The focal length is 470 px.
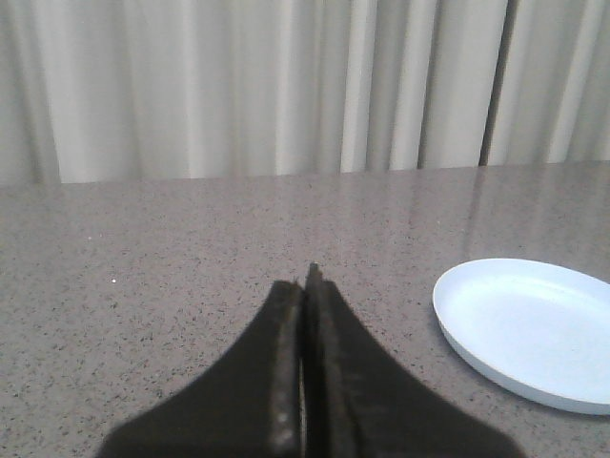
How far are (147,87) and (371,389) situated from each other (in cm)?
68.3

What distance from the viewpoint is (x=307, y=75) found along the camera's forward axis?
70.2 centimetres

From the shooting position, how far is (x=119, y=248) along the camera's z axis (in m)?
0.510

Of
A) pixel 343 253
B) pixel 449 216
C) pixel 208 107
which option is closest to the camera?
pixel 343 253

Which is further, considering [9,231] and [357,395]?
[9,231]

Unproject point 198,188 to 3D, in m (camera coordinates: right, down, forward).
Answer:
(-0.156, -0.028, 0.679)

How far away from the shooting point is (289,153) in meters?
0.733

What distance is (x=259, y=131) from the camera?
0.725 m

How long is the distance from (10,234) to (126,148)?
21.7cm

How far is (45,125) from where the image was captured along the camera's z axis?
0.670 m

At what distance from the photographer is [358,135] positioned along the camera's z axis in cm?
74.1

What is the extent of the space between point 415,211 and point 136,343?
388 millimetres

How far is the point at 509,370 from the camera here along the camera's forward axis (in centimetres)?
34.8

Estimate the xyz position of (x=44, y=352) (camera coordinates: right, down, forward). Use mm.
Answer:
(-198, 109, 356)

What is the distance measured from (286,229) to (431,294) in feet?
0.636

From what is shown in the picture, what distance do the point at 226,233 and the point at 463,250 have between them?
0.272 meters

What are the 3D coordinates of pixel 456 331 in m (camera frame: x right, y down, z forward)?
(0.123, 0.101, 0.385)

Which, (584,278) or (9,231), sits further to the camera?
(9,231)

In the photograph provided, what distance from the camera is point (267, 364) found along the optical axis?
0.246ft

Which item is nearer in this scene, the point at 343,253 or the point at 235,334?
the point at 235,334

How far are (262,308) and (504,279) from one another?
41.1 cm

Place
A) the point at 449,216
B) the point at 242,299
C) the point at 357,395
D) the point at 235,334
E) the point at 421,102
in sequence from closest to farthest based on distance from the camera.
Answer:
the point at 357,395 < the point at 235,334 < the point at 242,299 < the point at 449,216 < the point at 421,102

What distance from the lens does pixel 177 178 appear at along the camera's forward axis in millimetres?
717
